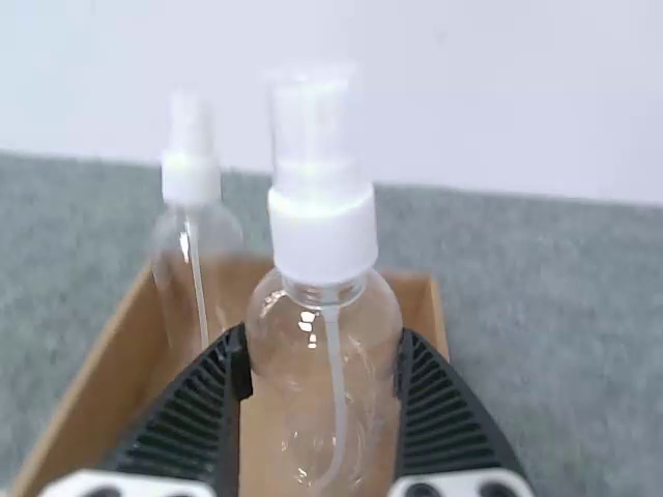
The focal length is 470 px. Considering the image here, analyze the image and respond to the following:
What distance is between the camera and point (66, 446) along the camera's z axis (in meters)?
0.212

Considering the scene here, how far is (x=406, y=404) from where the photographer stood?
10.0cm

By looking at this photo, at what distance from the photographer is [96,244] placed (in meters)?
0.358

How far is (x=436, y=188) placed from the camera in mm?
463

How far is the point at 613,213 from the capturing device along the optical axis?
0.452m

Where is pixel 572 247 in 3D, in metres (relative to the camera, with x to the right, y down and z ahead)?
(0.197, -0.002, 0.398)

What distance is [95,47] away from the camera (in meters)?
0.422

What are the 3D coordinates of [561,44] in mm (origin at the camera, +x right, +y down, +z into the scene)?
(189, -175, 399)

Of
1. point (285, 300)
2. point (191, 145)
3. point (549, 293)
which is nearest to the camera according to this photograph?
point (285, 300)

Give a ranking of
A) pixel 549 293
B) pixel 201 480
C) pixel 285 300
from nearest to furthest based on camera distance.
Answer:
pixel 201 480, pixel 285 300, pixel 549 293

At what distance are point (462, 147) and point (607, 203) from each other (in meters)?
0.155

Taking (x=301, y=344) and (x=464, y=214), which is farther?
(x=464, y=214)

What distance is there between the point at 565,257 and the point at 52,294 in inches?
15.18

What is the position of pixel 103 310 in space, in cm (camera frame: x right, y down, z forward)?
(-15.6, 4.0, 30.8)

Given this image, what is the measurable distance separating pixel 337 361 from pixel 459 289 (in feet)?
0.802

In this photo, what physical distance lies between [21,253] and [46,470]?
0.204m

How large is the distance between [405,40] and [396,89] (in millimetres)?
42

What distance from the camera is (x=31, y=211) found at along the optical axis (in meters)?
0.385

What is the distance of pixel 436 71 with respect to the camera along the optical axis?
1.377 ft

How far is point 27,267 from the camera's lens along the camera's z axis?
33.3 centimetres

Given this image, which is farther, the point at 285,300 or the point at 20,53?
the point at 20,53

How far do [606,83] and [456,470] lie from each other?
1.444 feet
